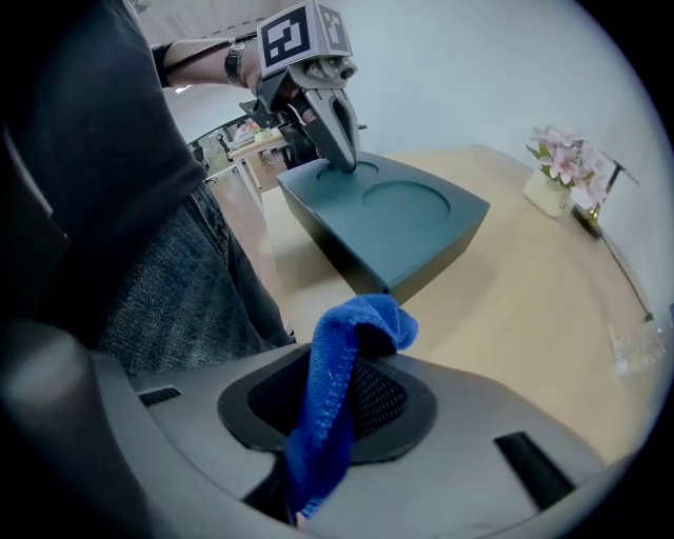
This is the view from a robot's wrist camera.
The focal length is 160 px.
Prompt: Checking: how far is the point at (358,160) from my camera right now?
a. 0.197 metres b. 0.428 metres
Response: a

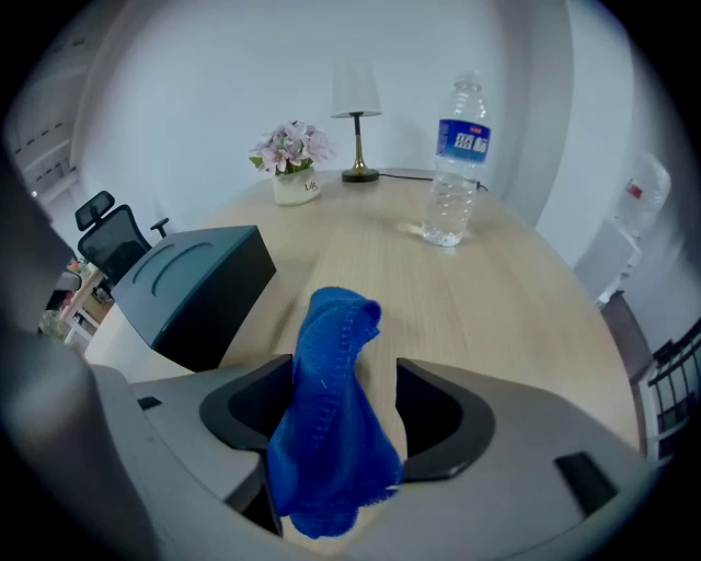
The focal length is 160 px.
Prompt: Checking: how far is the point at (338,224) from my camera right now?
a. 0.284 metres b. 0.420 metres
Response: a

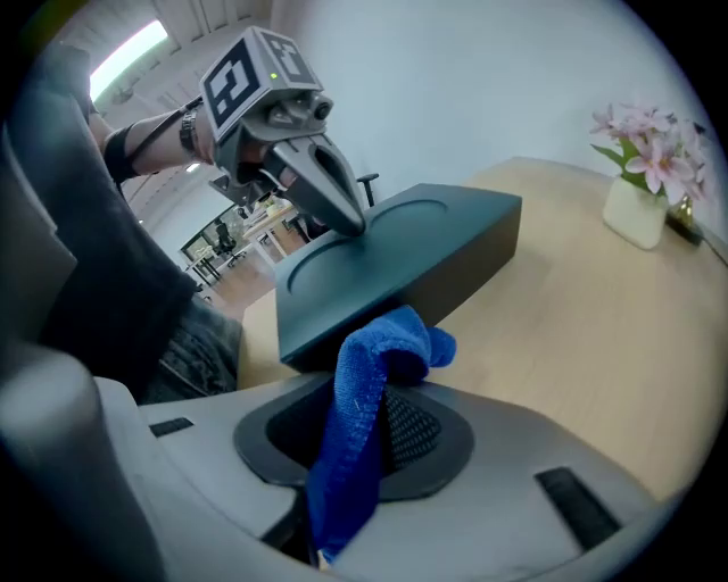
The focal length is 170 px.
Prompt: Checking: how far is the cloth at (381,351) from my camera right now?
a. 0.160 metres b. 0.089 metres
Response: b

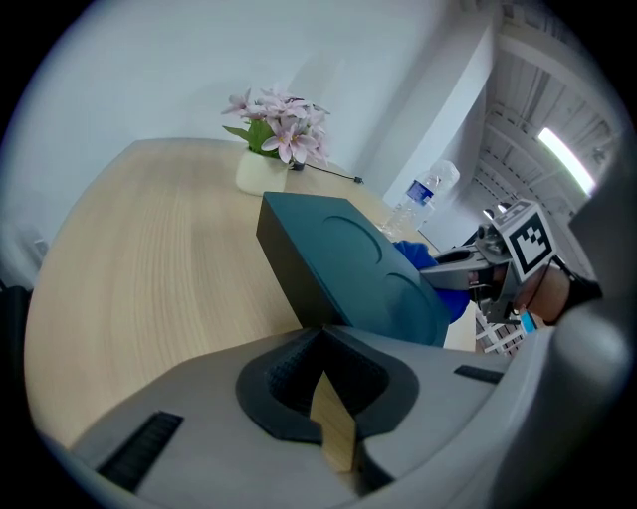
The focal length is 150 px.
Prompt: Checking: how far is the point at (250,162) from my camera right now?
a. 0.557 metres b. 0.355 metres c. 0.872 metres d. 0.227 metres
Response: d

